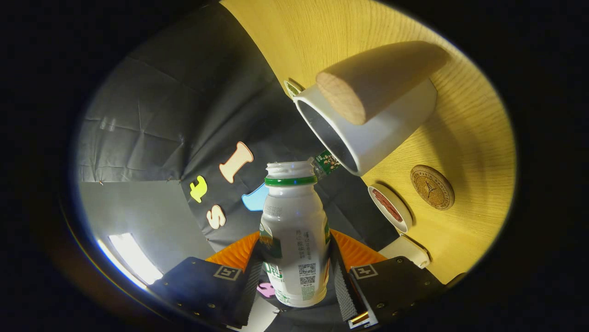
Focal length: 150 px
The surface at (405, 216) is it farther from camera than the surface at (299, 204)? Yes or no?
Answer:
Yes
The surface at (320, 149) is it farther from camera than the surface at (231, 150)? Yes or no?
Answer:
No
The surface at (309, 58) is it farther from camera than the surface at (287, 193)? Yes or no?
Answer:
Yes
I'd like the distance from the camera to the surface at (181, 129). [mm] Roughly is fine. Write numbers in words.
Answer:
Seven hundred fifty-four millimetres
Quick check: how far is the surface at (299, 204) from the surface at (287, 193) in mm? Roughly is fine. Write numbers in words.
Answer:
Twelve millimetres
